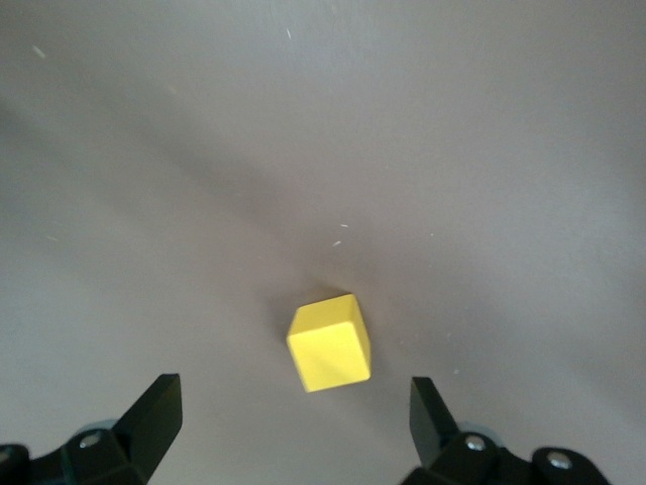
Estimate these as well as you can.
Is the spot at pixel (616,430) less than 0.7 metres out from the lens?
yes
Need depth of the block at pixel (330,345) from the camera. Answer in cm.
Its depth is about 27.2 centimetres.
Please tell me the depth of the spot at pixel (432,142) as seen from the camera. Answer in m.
Approximately 0.278 metres.
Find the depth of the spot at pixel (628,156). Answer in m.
It's about 0.267 metres away.
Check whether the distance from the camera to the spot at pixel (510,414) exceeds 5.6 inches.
yes
